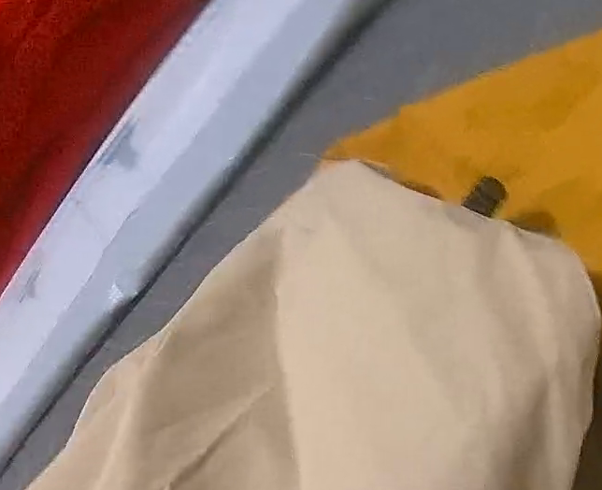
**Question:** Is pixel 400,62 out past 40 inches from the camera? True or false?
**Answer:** False

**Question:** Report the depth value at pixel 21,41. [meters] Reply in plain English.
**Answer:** Measured from the camera, pixel 21,41 is 0.604 meters away.

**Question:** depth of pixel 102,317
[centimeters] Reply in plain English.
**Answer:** The camera sees pixel 102,317 at a depth of 56.1 centimeters.

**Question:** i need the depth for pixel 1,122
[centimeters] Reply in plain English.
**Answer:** The camera sees pixel 1,122 at a depth of 65.0 centimeters.

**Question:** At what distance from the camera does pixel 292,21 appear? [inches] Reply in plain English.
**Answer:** Seen from the camera, pixel 292,21 lies at a depth of 21.0 inches.

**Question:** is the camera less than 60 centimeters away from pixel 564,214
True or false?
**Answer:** True

